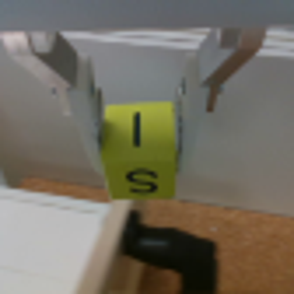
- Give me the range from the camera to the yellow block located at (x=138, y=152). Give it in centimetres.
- Roughly 19.9 centimetres from the viewpoint.
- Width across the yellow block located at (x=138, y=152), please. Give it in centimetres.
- About 3.8 centimetres across.
